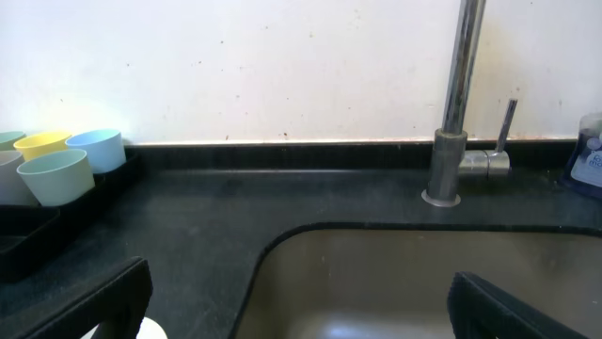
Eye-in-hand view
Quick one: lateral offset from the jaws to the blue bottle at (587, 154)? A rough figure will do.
right 33 centimeters
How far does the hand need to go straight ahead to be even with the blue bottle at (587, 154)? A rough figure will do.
27 centimeters
